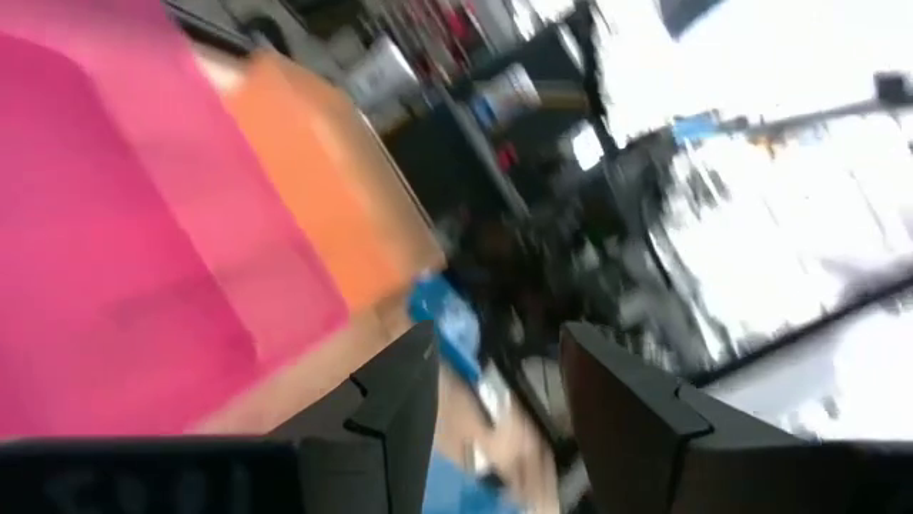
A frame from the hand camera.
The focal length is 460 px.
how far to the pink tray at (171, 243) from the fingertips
about 219 millimeters
